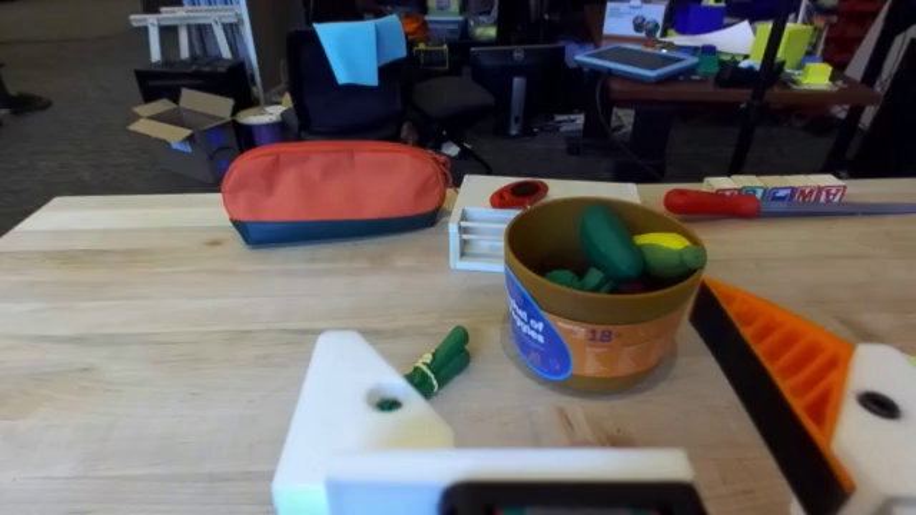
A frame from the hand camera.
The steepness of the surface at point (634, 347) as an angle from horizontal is 84 degrees.
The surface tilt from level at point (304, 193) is 70 degrees.
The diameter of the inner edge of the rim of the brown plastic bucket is 13cm.
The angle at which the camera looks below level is 33 degrees.
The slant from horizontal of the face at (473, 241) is 82 degrees.
